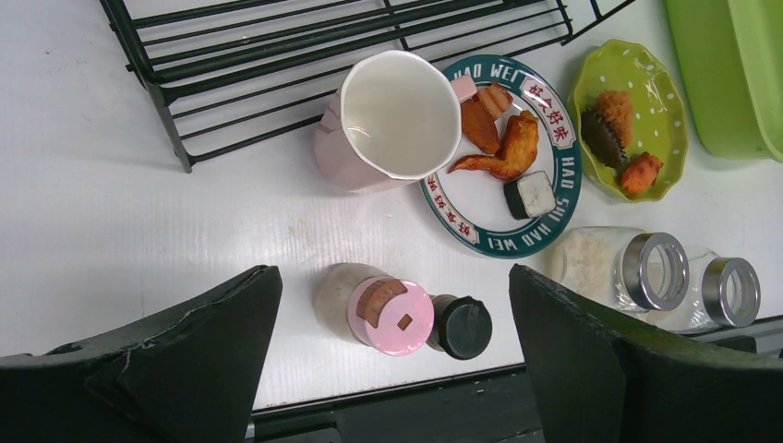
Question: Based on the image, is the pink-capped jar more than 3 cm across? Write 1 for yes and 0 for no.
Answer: 1

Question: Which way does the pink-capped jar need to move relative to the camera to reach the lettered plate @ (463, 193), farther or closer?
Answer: Farther

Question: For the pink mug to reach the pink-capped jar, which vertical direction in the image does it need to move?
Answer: Down

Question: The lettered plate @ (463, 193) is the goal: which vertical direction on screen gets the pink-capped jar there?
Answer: Up

